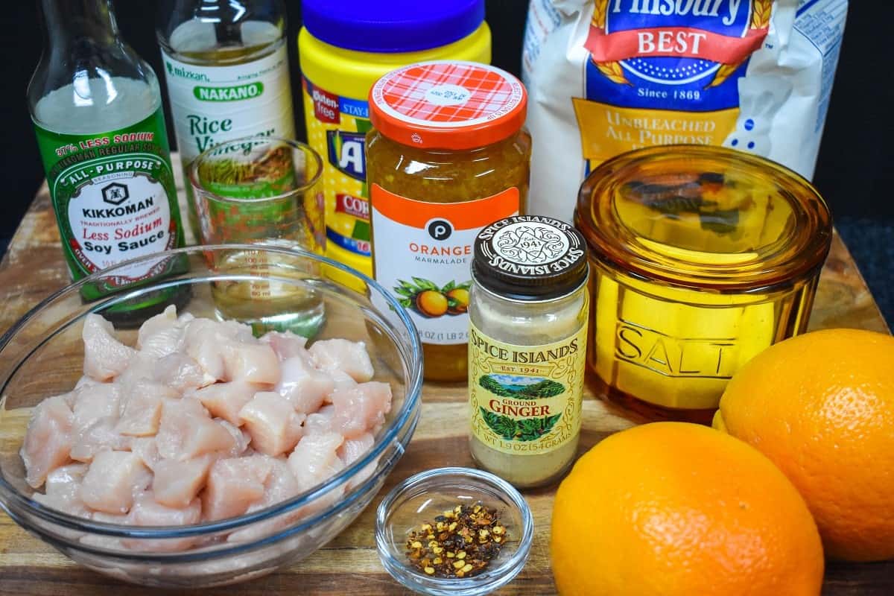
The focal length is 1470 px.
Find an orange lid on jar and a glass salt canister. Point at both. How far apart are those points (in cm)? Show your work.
Orange lid on jar: at (448, 104), depth ≈ 67.2 cm
Glass salt canister: at (696, 271), depth ≈ 65.5 cm
Offset in the image plane ≈ 13.4 cm
Depth offset = 67.2 − 65.5 = 1.7 cm
Straight-line distance = √(offset in the image plane² + depth offset²) = √(13.4² + 1.7²) = 13.5 cm
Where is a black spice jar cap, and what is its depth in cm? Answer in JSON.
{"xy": [530, 258], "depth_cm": 61.2}
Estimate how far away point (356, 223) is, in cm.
78.3
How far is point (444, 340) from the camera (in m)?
0.72
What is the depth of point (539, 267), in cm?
60.6
